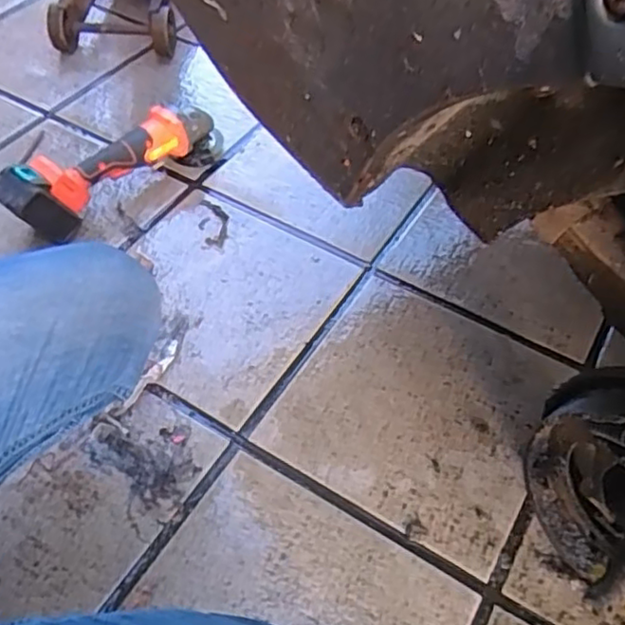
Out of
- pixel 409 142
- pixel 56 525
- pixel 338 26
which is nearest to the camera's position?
pixel 338 26

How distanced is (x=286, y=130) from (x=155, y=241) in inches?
19.81

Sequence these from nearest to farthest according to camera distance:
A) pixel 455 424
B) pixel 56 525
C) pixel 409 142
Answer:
pixel 409 142, pixel 56 525, pixel 455 424

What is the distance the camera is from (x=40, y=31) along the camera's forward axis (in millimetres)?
1354

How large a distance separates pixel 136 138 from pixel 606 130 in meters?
0.77

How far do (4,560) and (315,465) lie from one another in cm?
34.6

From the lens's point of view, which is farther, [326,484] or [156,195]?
[156,195]

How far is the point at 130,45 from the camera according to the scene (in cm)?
129.9

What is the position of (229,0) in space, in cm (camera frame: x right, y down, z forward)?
(-6.3, -23.5, 49.6)

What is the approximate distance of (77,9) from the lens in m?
1.28

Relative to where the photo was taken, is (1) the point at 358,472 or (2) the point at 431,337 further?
(2) the point at 431,337

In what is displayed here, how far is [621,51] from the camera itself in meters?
0.25

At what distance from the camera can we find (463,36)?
0.32m

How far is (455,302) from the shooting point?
93.3 cm

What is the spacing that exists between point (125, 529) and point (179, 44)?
0.95 metres

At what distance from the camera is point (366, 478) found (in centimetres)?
77.1

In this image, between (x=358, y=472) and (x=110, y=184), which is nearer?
(x=358, y=472)

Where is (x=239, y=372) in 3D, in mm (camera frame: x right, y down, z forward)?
(-95, 78, 861)

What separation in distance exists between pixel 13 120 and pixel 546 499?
3.542ft

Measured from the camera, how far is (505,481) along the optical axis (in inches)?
30.22

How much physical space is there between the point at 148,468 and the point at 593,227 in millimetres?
549

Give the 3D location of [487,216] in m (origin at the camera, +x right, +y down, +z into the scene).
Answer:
(0.140, -0.076, 0.521)

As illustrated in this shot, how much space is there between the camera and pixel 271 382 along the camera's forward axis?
850 mm
